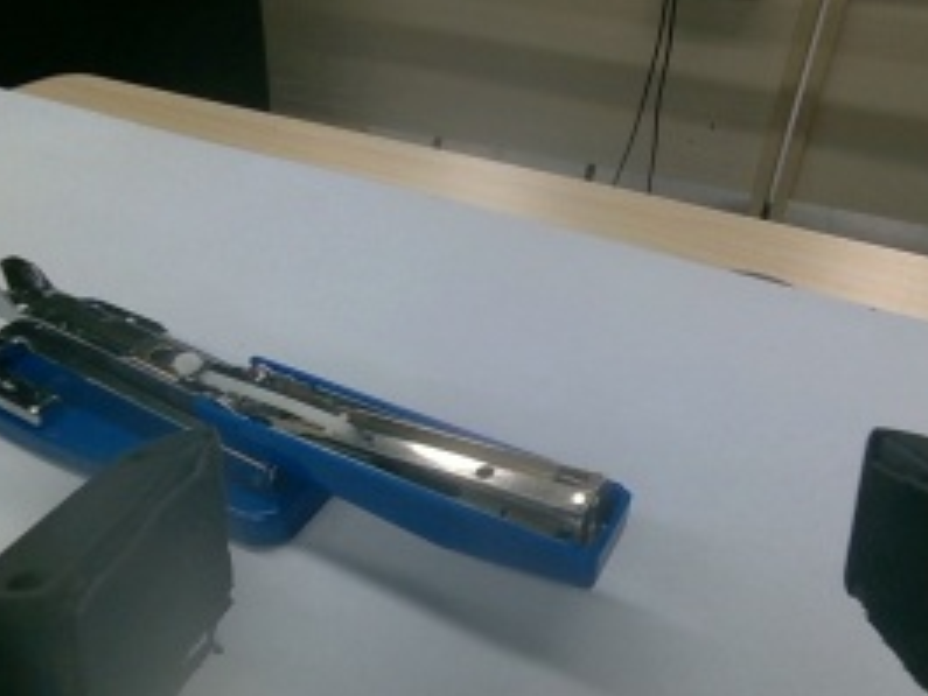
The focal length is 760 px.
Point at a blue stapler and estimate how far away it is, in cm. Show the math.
Position in the image: (78, 382)
Opposite edges: (246, 544), (309, 374)
Span in the image = sqrt((309 - 246)**2 + (544 - 374)**2) = 181 px
Real span ~ 4.9 cm
Depth = focal length * real span / span in the image = 760 * 4.9 / 181 = 20.6 cm
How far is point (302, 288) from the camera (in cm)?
30.5
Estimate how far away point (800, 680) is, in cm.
17.5
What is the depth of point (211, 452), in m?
0.09
